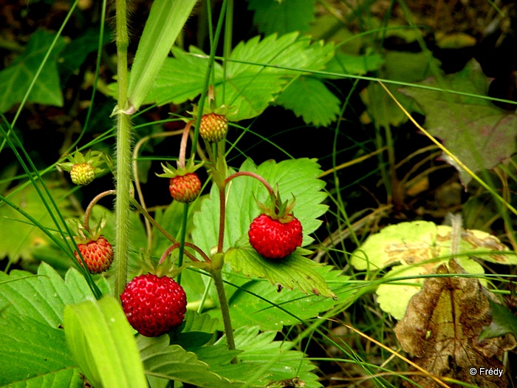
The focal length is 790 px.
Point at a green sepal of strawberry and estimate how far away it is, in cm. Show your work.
Location: (85, 166)
Opposite edges: (63, 169), (110, 160)
Span in pixels = sqrt((110 - 63)**2 + (169 - 160)**2) = 48 px
Physical span ~ 1.0 cm
Distance from the camera = focal length * physical span / span in pixels = 790 * 1.0 / 48 = 16.5 cm
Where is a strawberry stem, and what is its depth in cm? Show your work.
Location: (224, 308)
Opposite edges: (216, 270), (233, 349)
Span in pixels = sqrt((233 - 216)**2 + (349 - 270)**2) = 81 px
Physical span ~ 1.7 cm
Distance from the camera = focal length * physical span / span in pixels = 790 * 1.7 / 81 = 16.6 cm
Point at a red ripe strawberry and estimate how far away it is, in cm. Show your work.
Location: (153, 304)
Opposite edges: (122, 293), (184, 314)
Span in pixels = sqrt((184 - 122)**2 + (314 - 293)**2) = 65 px
Physical span ~ 1.3 cm
Distance from the camera = focal length * physical span / span in pixels = 790 * 1.3 / 65 = 15.8 cm
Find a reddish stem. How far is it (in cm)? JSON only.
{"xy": [190, 256], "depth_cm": 16.3}
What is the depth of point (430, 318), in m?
0.19
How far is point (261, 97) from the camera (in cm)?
23.5
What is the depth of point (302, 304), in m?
0.19
